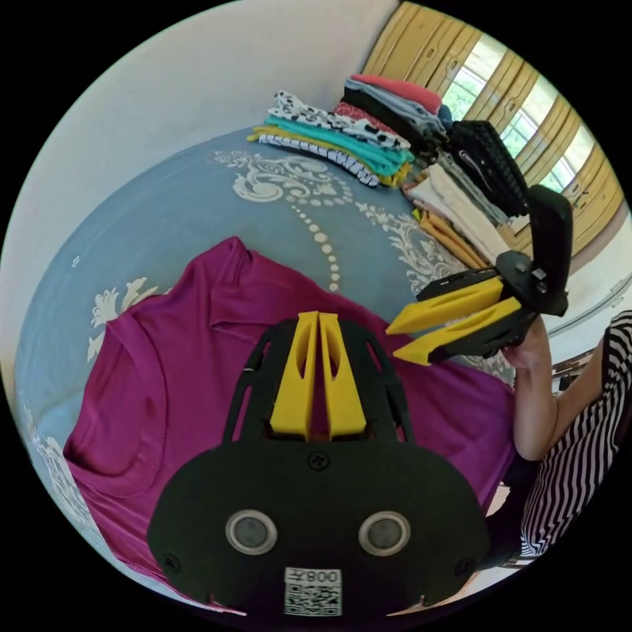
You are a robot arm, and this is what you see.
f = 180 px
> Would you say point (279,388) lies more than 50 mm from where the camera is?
yep
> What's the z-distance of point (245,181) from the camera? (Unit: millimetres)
around 260 mm
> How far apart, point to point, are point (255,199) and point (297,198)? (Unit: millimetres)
around 70 mm
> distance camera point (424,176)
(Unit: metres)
around 0.407 m
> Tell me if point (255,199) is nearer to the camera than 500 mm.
yep
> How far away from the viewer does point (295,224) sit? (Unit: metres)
around 0.243 m
